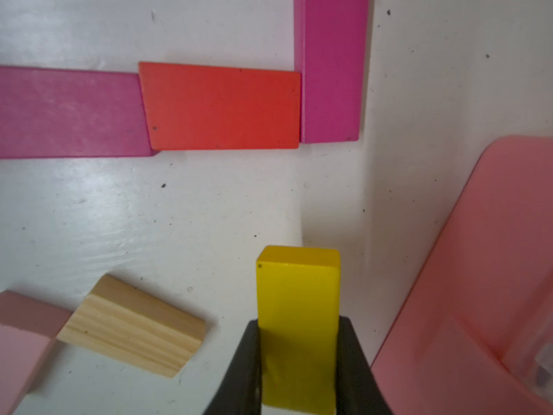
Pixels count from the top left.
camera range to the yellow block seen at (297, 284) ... 8cm.
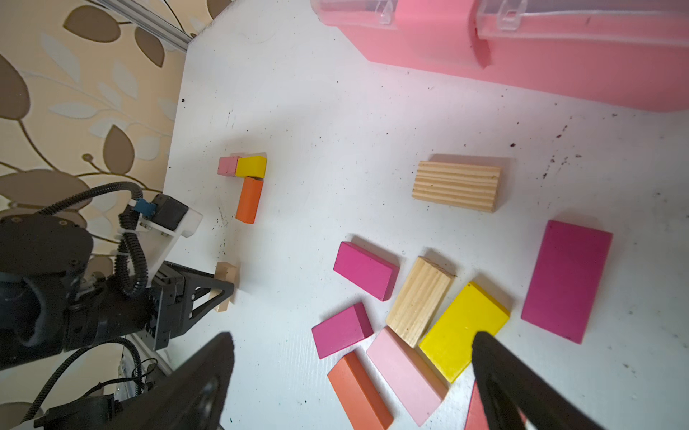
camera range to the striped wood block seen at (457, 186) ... 18cm.
